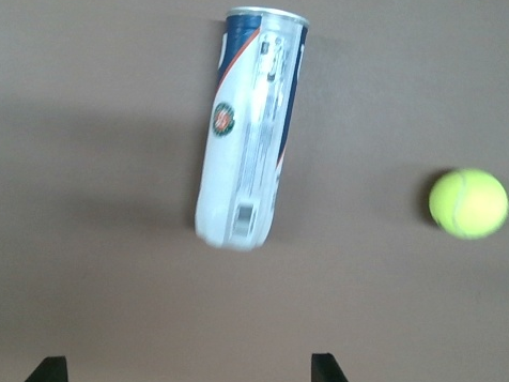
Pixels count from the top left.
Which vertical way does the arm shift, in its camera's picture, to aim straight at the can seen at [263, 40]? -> up
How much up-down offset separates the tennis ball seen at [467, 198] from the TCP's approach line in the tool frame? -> up: 4.5 cm
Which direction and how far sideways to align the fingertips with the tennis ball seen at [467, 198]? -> right: 24.7 cm
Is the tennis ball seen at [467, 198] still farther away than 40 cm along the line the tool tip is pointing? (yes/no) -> no
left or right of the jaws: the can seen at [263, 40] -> right
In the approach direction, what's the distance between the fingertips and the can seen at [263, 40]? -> 19.5 cm
